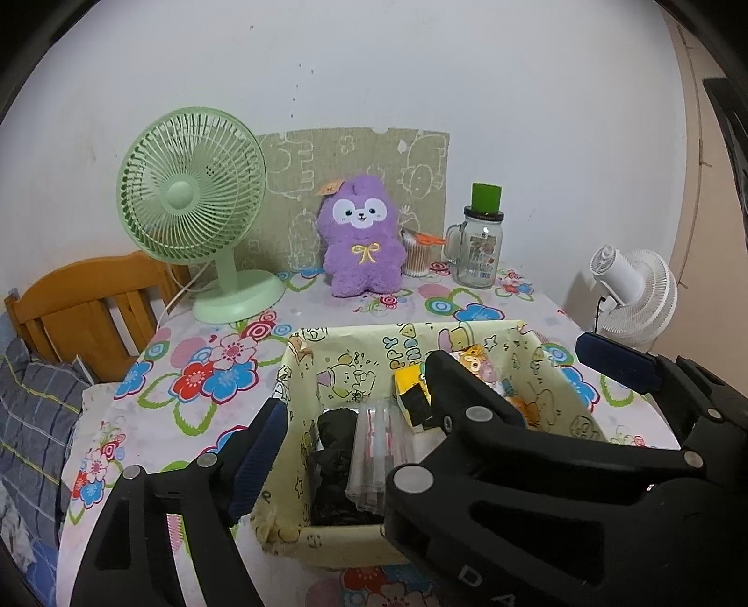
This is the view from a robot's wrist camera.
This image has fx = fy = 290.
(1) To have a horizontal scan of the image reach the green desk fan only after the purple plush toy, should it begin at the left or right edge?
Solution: Right.
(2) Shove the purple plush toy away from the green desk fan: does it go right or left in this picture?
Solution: Right.
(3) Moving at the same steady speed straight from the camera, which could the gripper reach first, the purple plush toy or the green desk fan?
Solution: The green desk fan.
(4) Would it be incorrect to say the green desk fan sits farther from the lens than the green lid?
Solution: Yes.
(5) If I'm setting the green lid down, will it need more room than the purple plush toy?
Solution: No.
